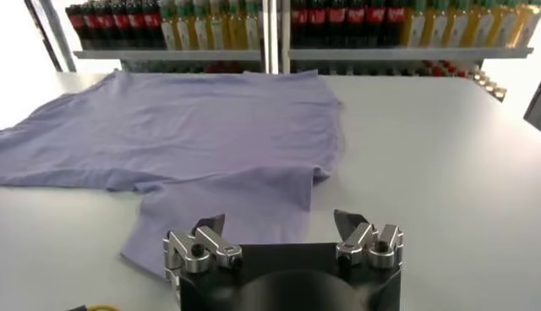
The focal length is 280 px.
Quick one: depth of the sleeve at pixel x=229, y=204? Give it in inches.
12.6
Looking at this photo, what's the depth of the point at x=319, y=237? Give it in inches.
11.1
What depth would a depth sensor at the camera report for the point at x=308, y=17? Give it in inches.
41.5
Find the real distance, not the image one, between the point at x=357, y=46 and the point at x=235, y=188. Give it in inches.
37.5
The point at x=357, y=46: less than 60 in from camera?
yes
How far away does the point at x=387, y=192 sit from the point where this was shot? Give it in inches.
13.0
What's the depth of the point at x=235, y=188 in this frame? Give it in inches.
13.5
I want to know how far the point at x=222, y=52 is from the camera. Give it in inches.
45.1
